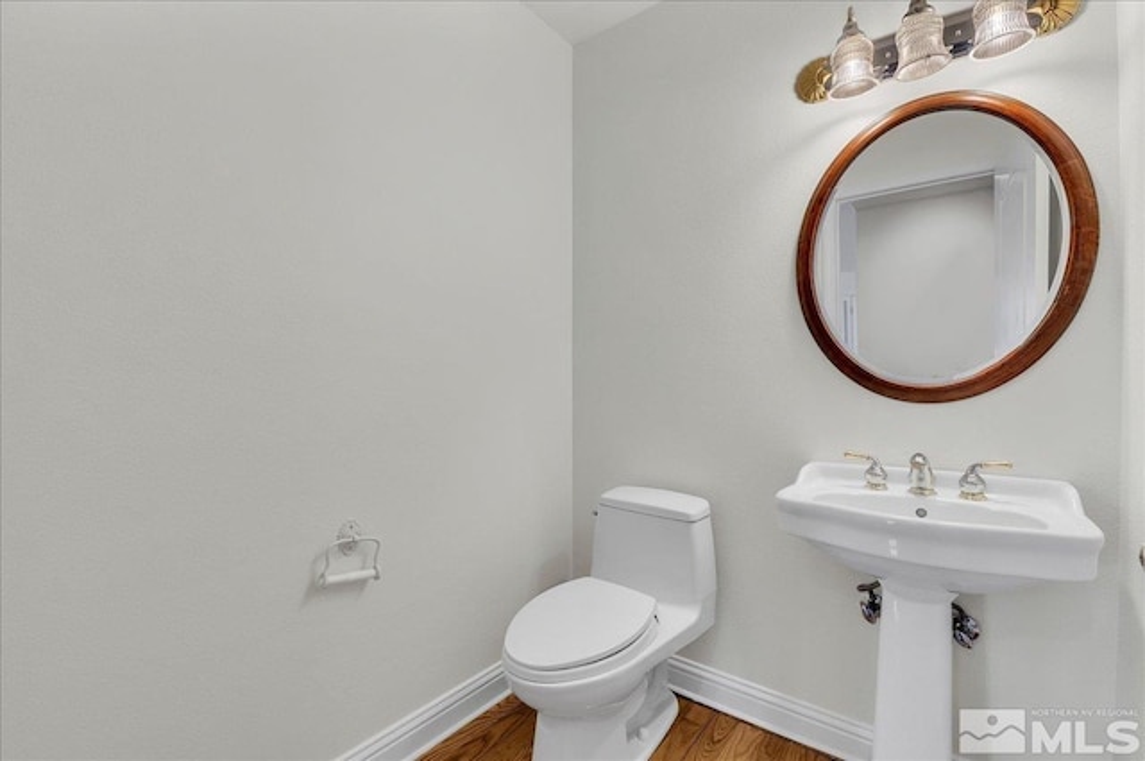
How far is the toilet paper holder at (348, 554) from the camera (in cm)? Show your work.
Edge pixels: (348, 521), (348, 584)
Physical size ~ 16.8 cm
Apparent size = 584 - 521 = 63 px
Focal length ~ 510 px
Distance = focal length * physical size / apparent size = 510 * 16.8 / 63 = 136.0 cm
